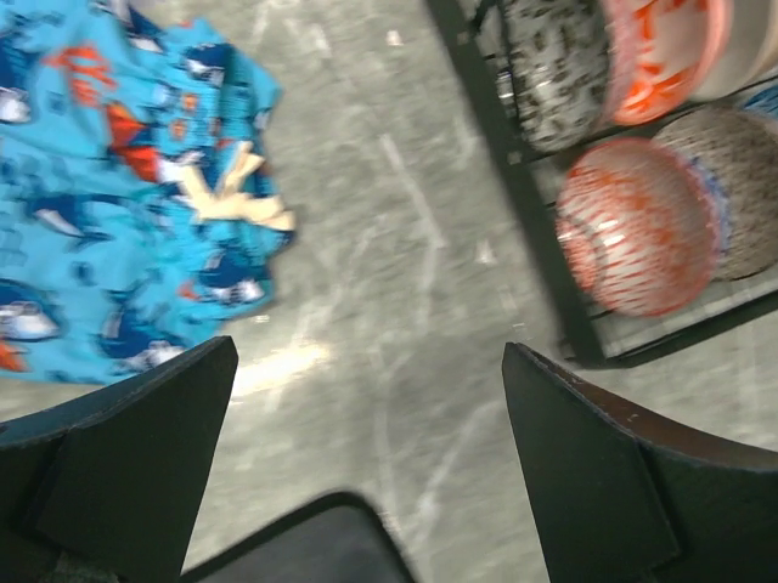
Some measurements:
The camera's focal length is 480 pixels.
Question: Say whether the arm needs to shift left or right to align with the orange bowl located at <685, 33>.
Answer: Right

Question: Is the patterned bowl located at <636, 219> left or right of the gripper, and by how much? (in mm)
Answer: Right by 164mm

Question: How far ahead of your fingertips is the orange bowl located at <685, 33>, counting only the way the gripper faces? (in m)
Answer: 0.288m

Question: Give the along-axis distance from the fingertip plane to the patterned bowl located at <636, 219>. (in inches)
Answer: 6.0in

